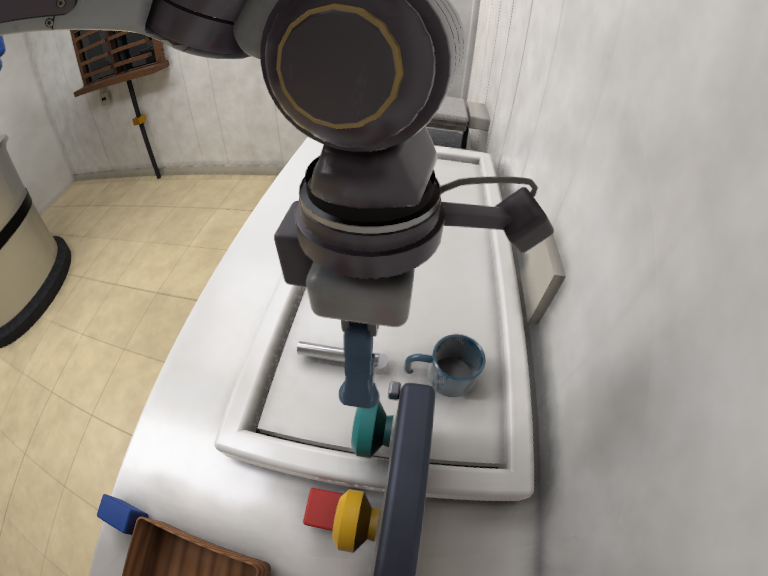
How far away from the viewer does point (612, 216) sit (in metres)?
0.340

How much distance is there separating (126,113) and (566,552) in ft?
11.736

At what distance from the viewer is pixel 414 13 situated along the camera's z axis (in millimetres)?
70

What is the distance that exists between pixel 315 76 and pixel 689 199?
302 mm

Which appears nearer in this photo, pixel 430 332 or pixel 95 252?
pixel 430 332

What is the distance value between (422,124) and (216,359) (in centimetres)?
55.3

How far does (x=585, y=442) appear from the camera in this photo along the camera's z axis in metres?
0.327

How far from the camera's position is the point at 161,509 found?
0.356m

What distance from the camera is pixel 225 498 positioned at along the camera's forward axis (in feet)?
1.261

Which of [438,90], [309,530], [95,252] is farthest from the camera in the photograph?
[95,252]

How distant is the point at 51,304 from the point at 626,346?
2838 millimetres

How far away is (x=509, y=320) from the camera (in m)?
0.544

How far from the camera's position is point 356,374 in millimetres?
189

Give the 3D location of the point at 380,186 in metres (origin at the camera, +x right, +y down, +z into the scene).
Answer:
(-0.001, -0.034, 0.114)

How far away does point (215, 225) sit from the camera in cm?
210.5

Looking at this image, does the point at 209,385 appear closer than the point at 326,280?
No

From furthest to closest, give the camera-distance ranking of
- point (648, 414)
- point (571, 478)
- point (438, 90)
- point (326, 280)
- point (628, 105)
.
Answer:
point (571, 478) → point (628, 105) → point (648, 414) → point (326, 280) → point (438, 90)

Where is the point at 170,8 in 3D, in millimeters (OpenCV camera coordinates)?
(-72, -94, 73)

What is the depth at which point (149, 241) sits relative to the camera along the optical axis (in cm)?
200.0

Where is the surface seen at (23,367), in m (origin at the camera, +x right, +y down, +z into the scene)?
(-2.225, 0.491, 1.261)

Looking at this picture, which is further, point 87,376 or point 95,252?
point 95,252

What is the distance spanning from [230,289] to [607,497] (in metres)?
0.683

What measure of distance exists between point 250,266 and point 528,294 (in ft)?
1.777
